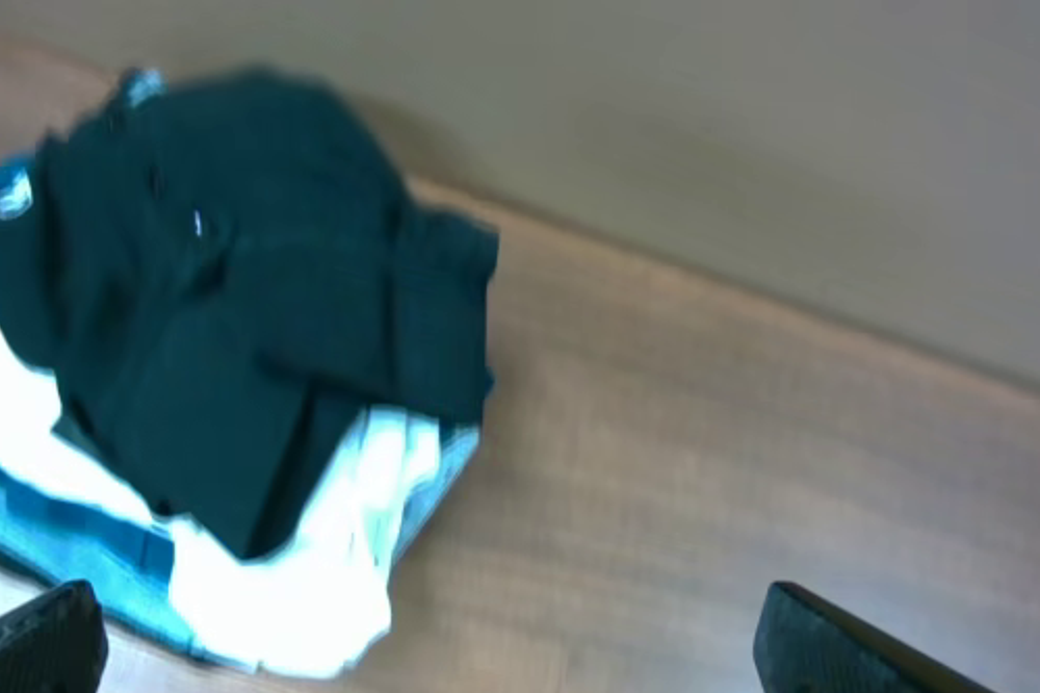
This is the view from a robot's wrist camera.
Within the frame, could more equal-width items be lined up side by side to the left of the black fabric at (223, 273) than to its right?

no

After a quarter turn to the right, which edge would the white garment at (283, 612) be closer to, the bottom or top?

top

